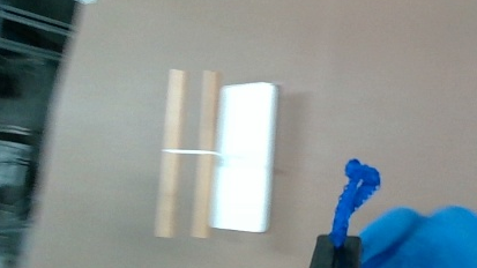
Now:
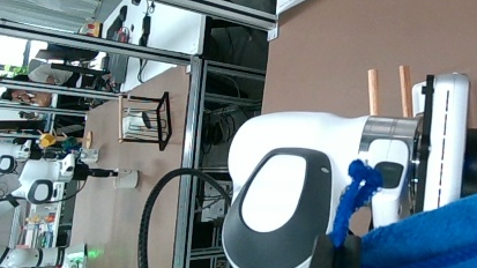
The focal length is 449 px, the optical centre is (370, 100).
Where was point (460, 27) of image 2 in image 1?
[280, 39]
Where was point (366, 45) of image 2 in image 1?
[189, 35]
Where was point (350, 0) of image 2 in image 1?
out of view
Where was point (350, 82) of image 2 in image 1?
[167, 70]
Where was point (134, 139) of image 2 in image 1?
out of view
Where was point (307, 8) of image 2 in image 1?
out of view
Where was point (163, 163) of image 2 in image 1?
out of view
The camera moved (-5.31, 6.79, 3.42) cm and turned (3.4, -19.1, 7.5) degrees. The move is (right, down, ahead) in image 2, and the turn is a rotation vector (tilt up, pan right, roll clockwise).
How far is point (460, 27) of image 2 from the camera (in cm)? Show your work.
Same point in image 1: (280, 39)
Lens distortion: small
With the camera's turn undone = (280, 39) rotated by (-3.4, 19.1, -7.5) degrees = (426, 69)
Shift in y = 69 - 27 = 42 px
Pixels from centre = 69 - 100 = -31 px
Depth = (focal length * move down - pixels from centre * move ahead) / shift = (449 * 6.79 - (-31) * 3.42) / 42 = (3048.71 - (-106.02)) / 42 = 3154.73 / 42 = 75.1 cm
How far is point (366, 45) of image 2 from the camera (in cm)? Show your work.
Same point in image 1: (189, 35)
Lens distortion: small
With the camera's turn undone = (189, 35) rotated by (-3.4, 19.1, -7.5) degrees = (343, 79)
Shift in y = 79 - 45 = 34 px
Pixels from centre = 79 - 100 = -21 px
Depth = (focal length * move down - pixels from centre * move ahead) / shift = (449 * 6.79 - (-21) * 3.42) / 34 = (3048.71 - (-71.82)) / 34 = 3120.53 / 34 = 91.8 cm
